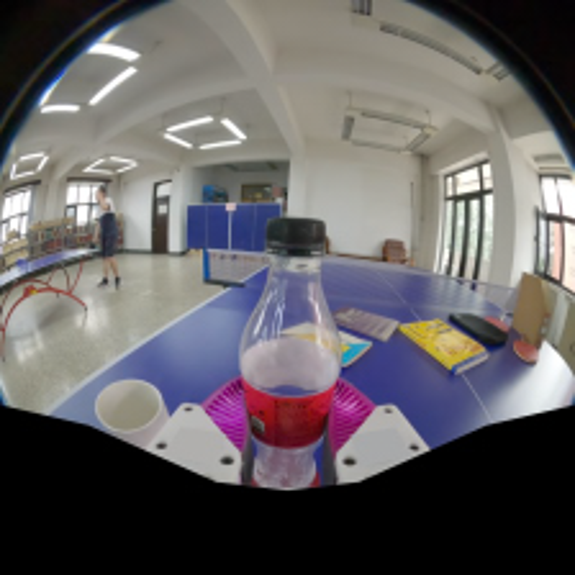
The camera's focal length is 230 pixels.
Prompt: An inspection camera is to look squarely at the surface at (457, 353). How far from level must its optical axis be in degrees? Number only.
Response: 88

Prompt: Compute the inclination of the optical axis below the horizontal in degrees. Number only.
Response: 16

